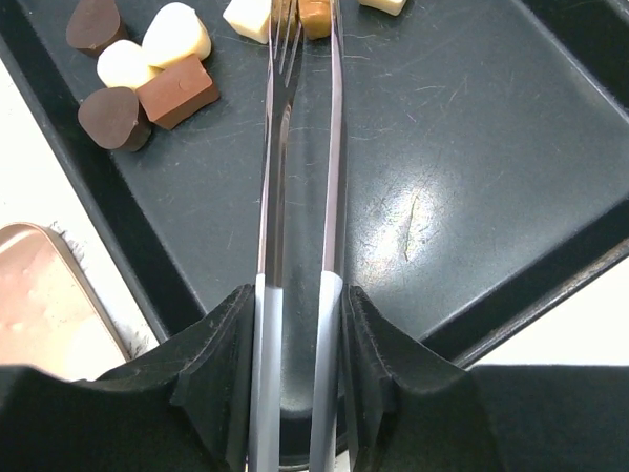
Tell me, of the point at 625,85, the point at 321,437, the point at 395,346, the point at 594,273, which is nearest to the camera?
the point at 395,346

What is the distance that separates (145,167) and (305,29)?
10.7 cm

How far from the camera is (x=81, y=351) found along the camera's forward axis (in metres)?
0.203

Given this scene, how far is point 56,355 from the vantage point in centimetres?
20.5

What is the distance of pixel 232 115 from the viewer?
214 mm

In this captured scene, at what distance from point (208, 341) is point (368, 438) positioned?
40mm

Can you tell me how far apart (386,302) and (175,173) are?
4.90 inches

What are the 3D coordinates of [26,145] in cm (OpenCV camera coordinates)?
(-16.3, -5.1, 23.3)

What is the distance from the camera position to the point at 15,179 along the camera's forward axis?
23.0 cm

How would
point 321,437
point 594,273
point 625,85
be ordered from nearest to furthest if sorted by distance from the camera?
point 321,437 → point 594,273 → point 625,85

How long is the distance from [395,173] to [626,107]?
10.6 centimetres

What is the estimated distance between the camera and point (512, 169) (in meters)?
0.186

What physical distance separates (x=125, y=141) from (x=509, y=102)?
0.186m

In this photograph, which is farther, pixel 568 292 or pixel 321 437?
pixel 568 292

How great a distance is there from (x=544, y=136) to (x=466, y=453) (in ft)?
0.618

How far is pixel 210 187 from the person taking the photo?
0.686ft

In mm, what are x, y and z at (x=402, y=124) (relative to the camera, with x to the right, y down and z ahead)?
(42, -54, 198)

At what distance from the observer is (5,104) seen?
240 mm

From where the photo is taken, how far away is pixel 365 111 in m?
0.203

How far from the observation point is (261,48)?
0.217 metres

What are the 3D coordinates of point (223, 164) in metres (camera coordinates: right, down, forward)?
(-0.046, -0.036, 0.210)

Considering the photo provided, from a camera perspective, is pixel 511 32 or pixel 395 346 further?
pixel 511 32

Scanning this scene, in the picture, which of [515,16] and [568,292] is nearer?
[568,292]
